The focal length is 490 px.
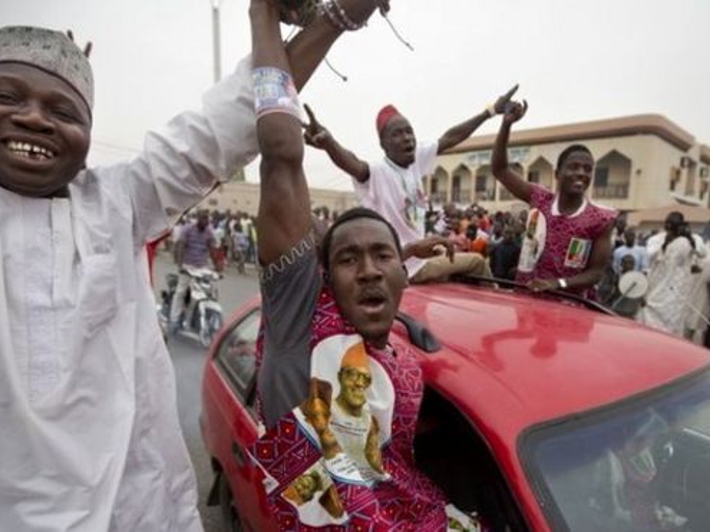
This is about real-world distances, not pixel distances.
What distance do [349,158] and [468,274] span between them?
1001 millimetres

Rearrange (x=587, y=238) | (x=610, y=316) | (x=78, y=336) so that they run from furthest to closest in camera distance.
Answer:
(x=587, y=238) > (x=610, y=316) > (x=78, y=336)

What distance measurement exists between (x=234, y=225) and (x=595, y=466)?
15407mm

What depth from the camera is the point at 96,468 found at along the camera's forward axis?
3.33ft

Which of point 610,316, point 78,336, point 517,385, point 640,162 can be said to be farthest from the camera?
point 640,162

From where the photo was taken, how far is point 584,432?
54.0 inches

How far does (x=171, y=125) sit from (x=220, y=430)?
5.74 ft

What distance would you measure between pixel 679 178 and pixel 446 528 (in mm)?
32861

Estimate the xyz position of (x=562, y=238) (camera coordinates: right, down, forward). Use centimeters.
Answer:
(131, -17, 309)

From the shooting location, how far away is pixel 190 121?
1185 mm

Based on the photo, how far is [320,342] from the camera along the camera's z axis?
4.44ft

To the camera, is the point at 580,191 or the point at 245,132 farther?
the point at 580,191

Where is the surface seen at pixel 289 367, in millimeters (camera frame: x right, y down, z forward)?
(-176, 272, 1317)

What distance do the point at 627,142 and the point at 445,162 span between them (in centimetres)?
1141

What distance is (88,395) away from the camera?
1026 mm

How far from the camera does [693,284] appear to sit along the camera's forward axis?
20.3 feet

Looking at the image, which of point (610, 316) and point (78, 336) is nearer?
point (78, 336)

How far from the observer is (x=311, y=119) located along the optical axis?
272cm

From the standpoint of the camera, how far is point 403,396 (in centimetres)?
139

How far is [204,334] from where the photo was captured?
6594 mm

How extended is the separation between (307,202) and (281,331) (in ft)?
1.17

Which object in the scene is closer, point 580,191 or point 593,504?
point 593,504

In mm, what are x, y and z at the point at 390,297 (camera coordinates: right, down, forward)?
(104, 91, 1427)
